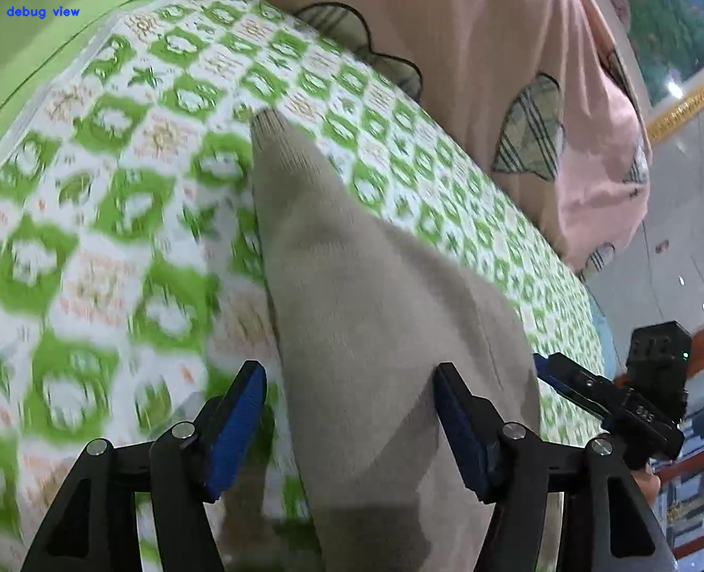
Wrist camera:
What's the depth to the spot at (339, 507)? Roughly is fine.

Close to 11 cm.

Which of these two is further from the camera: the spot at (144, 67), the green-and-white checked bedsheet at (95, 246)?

Looks like the spot at (144, 67).

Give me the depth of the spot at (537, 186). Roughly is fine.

Somewhere near 52 cm.

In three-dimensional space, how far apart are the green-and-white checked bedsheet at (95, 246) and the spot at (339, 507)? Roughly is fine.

Straight line: 16 cm.

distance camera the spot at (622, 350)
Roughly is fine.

Depth: 155 cm.

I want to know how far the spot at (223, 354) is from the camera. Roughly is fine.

The depth is 14 cm.

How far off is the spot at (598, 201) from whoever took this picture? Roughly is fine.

Estimated at 59 cm.

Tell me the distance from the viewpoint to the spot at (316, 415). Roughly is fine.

It's about 13 cm away.

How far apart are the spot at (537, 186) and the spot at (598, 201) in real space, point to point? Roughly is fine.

My estimate is 26 cm.

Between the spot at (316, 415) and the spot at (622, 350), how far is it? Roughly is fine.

234 cm or so.

